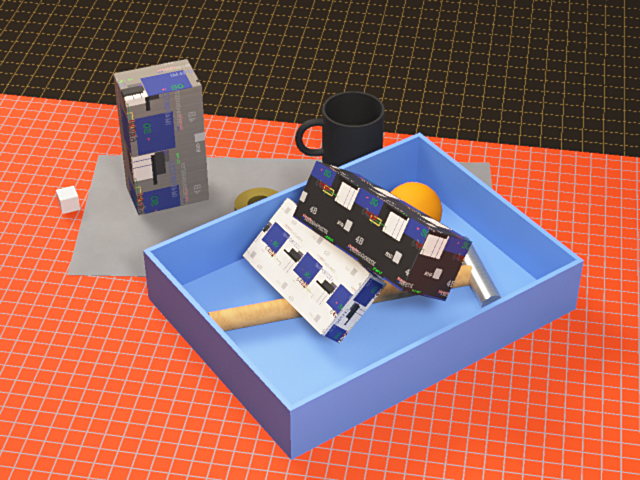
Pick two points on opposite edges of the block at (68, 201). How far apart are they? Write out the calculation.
Real span ≈ 3.0 cm
Endpoints: (65, 188), (71, 211)
Apparent span = √((71 - 65)² + (211 - 188)²) = 24 px
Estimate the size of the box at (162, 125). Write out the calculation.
Real span ≈ 18.4 cm
Endpoints: (155, 65), (172, 207)
Apparent span = √((172 - 155)² + (207 - 65)²) = 143 px
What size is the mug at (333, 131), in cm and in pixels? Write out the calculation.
Real span ≈ 12.2 cm
Endpoints: (297, 147), (383, 110)
Apparent span = √((383 - 297)² + (147 - 110)²) = 94 px
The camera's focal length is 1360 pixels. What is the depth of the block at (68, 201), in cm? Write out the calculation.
Distance from the camera = focal length · real span / apparent span = 1360 · 3.0 / 24 = 170.0 cm
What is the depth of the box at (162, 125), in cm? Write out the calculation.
Distance from the camera = focal length · real span / apparent span = 1360 · 18.4 / 143 = 175.0 cm
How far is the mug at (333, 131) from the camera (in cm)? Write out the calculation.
Distance from the camera = focal length · real span / apparent span = 1360 · 12.2 / 94 = 176.5 cm
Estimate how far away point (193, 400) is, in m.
1.48
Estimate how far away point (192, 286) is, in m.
1.61
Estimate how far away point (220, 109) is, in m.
3.41
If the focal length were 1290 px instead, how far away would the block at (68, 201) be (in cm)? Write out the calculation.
Distance from the camera = focal length · real span / apparent span = 1290 · 3.0 / 24 = 161.2 cm
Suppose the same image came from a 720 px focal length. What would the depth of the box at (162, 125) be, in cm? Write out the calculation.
Distance from the camera = focal length · real span / apparent span = 720 · 18.4 / 143 = 92.6 cm
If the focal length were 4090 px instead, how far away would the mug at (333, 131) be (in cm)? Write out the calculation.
Distance from the camera = focal length · real span / apparent span = 4090 · 12.2 / 94 = 530.8 cm
